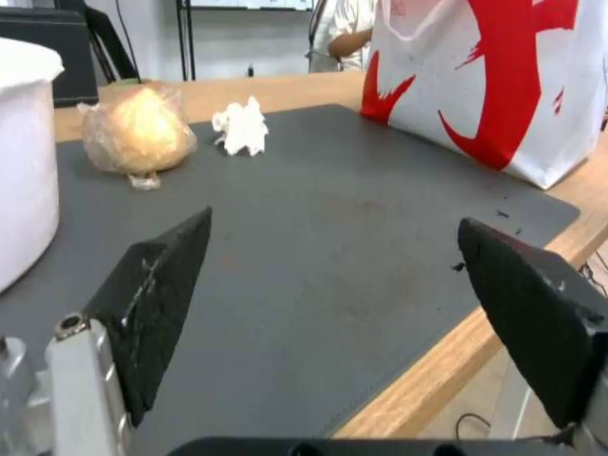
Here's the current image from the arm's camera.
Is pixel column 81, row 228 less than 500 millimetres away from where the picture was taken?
yes
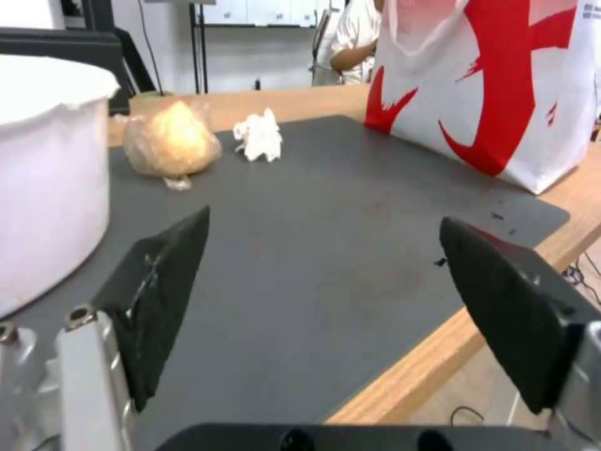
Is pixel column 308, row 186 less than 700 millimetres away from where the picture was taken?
yes
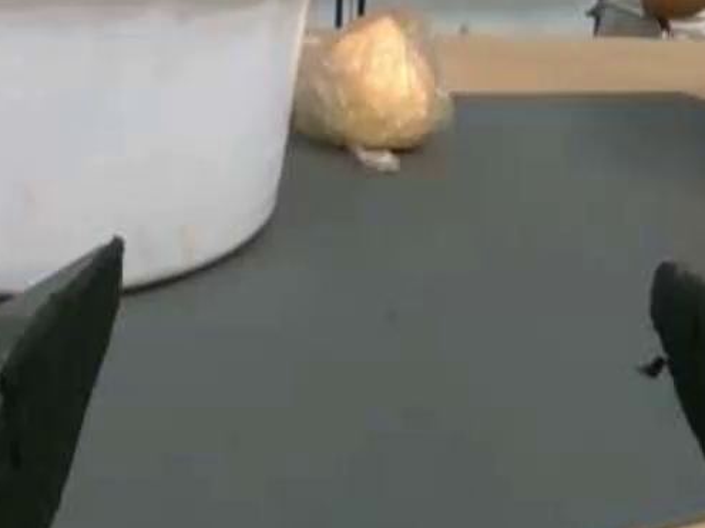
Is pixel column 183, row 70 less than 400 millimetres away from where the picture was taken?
yes
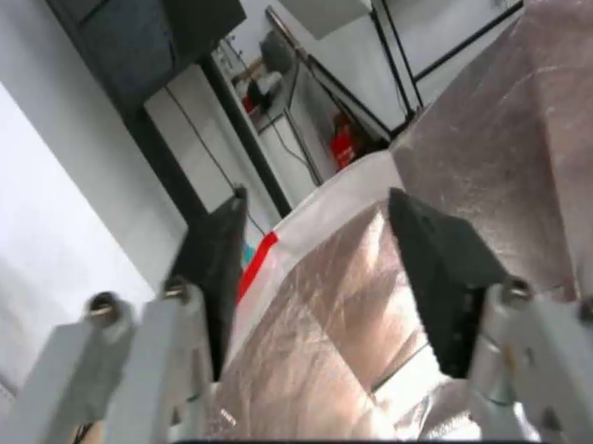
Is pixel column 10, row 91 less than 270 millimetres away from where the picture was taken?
no
